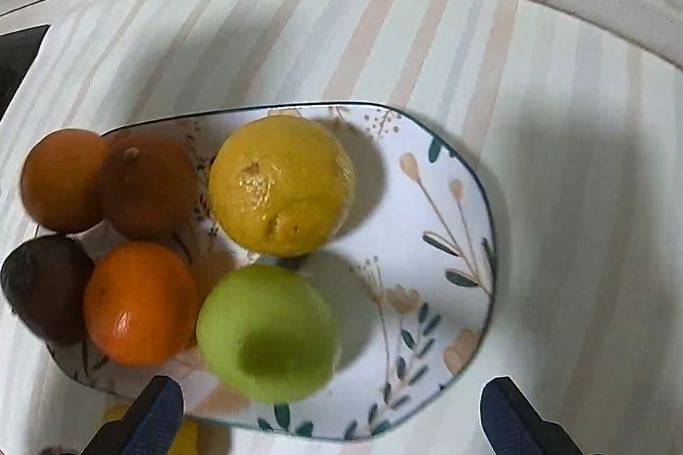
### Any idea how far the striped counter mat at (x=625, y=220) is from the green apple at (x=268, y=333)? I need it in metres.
about 0.193 m

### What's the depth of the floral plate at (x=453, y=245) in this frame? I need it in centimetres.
about 17.7 cm

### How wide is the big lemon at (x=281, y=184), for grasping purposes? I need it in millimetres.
about 58 mm

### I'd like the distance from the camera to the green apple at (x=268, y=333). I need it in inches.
about 5.8 in

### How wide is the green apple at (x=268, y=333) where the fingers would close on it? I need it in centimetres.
about 5.9 cm

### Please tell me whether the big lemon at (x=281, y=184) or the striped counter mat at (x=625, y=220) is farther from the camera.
the striped counter mat

